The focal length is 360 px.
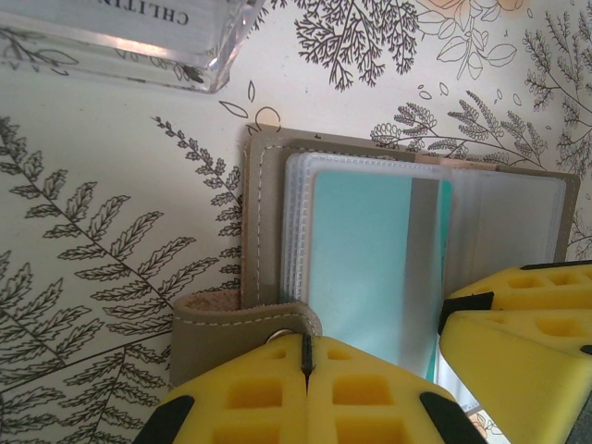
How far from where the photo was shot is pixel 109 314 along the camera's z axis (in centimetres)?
8.0

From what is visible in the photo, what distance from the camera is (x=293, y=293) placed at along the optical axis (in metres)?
0.092

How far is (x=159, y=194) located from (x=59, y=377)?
0.044 metres

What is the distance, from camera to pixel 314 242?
0.093 m

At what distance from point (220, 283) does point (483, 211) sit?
0.099m

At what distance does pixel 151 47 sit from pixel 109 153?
0.024 metres

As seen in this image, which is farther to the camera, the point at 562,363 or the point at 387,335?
the point at 387,335

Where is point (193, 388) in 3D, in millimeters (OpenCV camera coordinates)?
(-19, 30, 65)

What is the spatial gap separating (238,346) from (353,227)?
0.043 metres

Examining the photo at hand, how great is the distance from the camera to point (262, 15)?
0.091 meters

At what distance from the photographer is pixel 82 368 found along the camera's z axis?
0.256 ft

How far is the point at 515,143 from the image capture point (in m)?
0.155

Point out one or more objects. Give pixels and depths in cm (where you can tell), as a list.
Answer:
- clear box (139, 32)
- floral worktop (111, 203): 7.8 cm
- card holder (264, 214): 9.3 cm

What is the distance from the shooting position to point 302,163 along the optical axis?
88 millimetres

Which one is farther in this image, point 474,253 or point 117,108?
point 474,253

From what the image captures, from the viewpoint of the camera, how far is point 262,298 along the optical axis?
0.093m

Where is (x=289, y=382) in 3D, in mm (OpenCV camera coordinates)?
(-2, 30, 67)

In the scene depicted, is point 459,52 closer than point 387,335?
No
